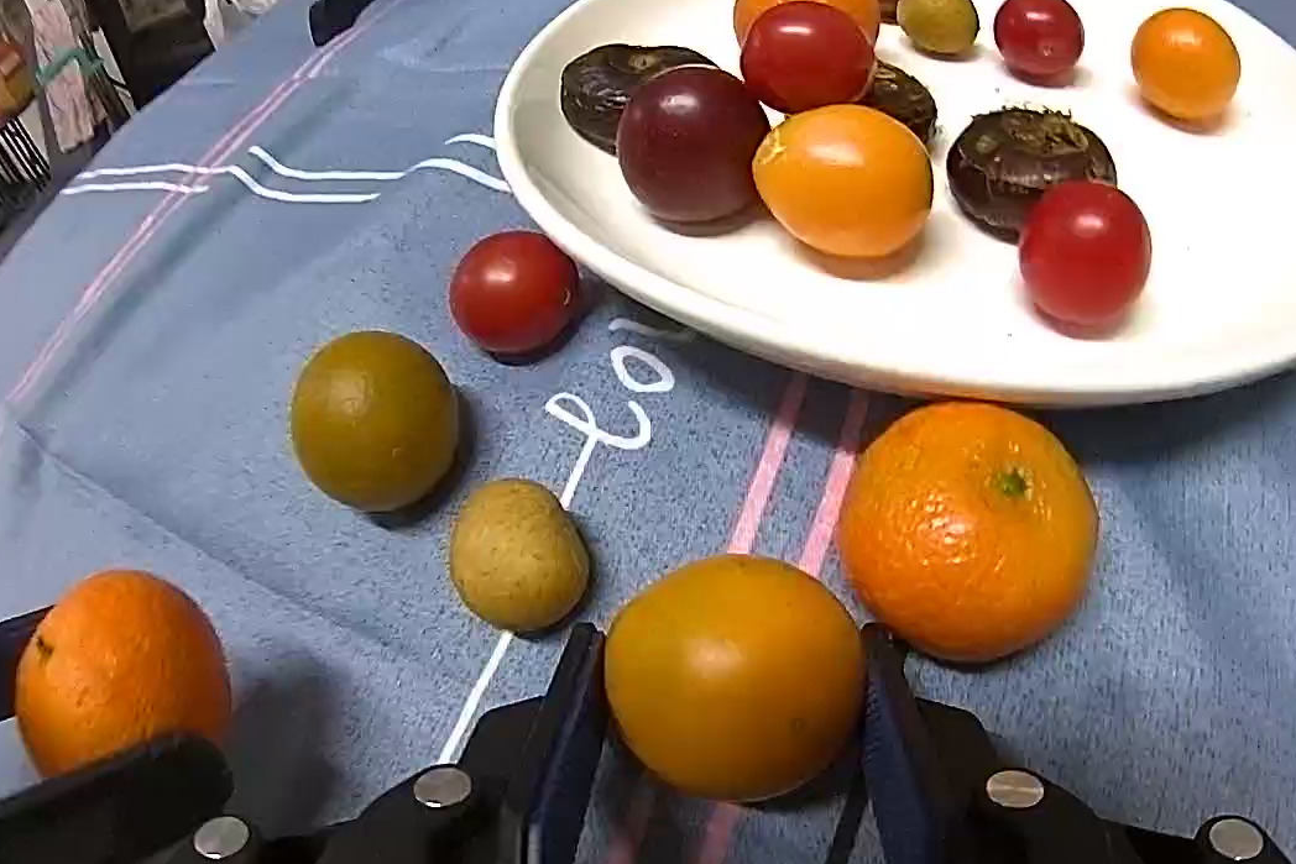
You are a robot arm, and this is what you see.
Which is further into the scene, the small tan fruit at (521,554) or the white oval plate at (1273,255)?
white oval plate
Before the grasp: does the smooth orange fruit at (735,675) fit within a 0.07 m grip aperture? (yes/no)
yes
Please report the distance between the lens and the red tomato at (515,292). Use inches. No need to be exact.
7
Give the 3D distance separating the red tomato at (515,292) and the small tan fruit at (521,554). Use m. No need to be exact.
0.07
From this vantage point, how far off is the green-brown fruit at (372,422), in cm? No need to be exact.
14
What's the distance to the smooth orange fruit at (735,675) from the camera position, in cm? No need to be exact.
10
